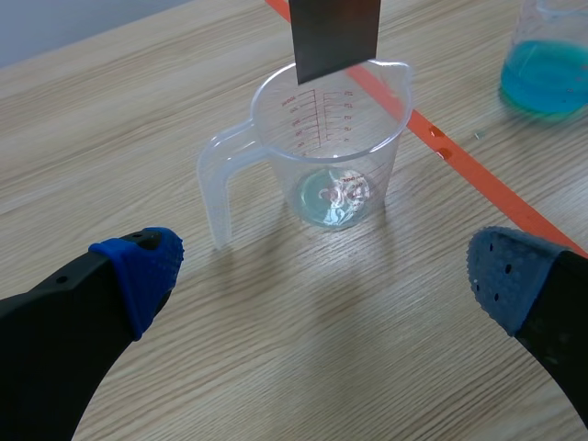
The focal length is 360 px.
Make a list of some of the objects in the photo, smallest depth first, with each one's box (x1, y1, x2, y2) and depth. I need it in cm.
red tape strip: [266, 0, 588, 258]; 25.4 cm
clear plastic measuring cup: [502, 0, 588, 114]; 27.5 cm
clear plastic measuring cup: [198, 61, 412, 248]; 28.5 cm

